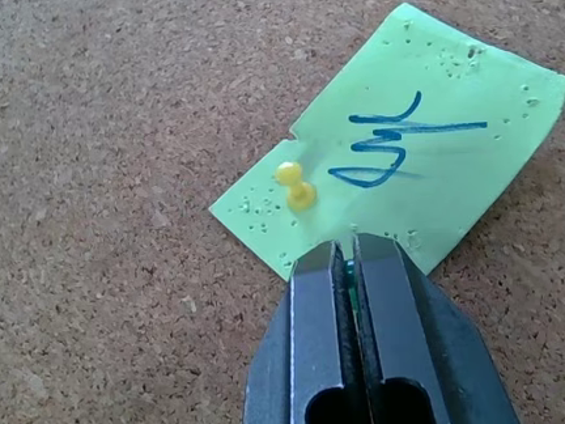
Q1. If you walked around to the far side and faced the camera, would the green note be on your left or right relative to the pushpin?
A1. left

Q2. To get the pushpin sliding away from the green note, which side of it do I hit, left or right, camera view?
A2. right

